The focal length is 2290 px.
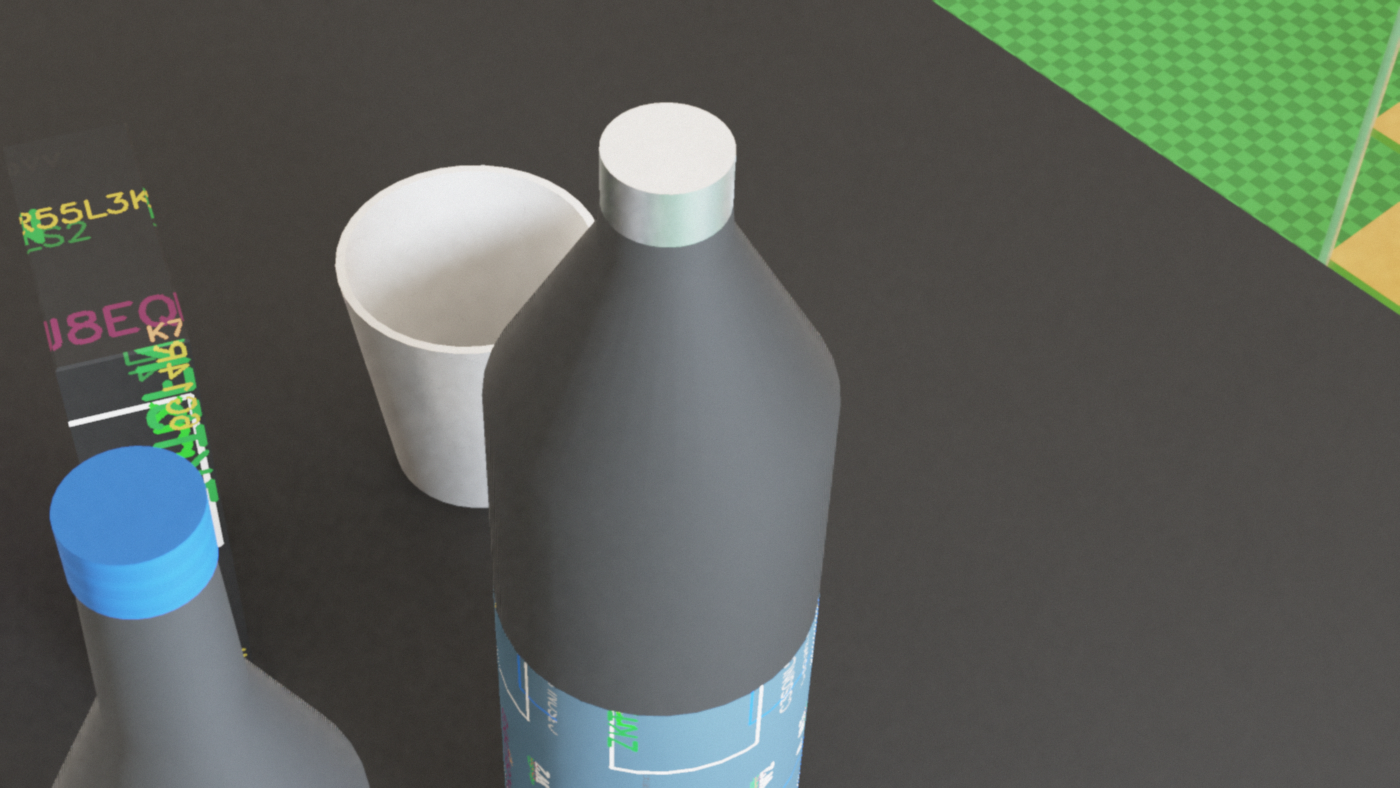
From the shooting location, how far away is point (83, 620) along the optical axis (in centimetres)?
45.9

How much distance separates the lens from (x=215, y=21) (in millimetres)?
1015

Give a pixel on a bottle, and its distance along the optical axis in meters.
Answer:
[658, 487], 0.529 meters

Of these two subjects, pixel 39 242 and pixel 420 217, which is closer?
pixel 39 242

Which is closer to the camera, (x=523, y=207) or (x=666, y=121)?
(x=666, y=121)

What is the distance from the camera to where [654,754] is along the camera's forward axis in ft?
1.98

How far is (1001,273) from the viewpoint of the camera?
3.029ft

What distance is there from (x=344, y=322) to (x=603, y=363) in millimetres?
391

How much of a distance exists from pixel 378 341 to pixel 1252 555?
12.73 inches

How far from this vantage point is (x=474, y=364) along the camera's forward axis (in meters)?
0.76

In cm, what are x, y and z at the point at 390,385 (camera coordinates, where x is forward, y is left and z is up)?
(78.6, 10.6, 0.3)

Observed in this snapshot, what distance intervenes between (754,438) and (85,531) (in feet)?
0.53

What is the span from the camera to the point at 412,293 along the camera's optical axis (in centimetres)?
83.4

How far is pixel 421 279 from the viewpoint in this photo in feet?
2.74

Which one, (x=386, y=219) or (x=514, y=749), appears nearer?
(x=514, y=749)

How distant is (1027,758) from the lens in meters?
0.77

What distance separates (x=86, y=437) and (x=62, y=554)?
8.73 inches

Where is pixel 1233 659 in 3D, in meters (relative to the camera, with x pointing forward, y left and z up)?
(0.798, -0.186, -0.093)
